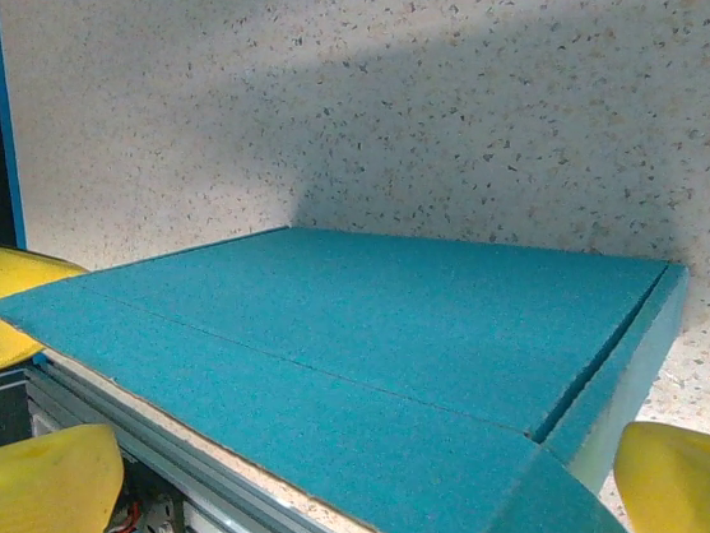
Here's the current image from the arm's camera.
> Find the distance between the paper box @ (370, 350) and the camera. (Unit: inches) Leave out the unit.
4.6
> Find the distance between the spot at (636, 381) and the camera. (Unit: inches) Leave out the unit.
4.7
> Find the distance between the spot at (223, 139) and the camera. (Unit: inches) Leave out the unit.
13.0
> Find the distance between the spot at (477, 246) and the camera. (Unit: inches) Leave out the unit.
8.2
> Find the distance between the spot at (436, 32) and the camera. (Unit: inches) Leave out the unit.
8.6
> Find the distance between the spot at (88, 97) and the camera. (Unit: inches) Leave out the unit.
17.8
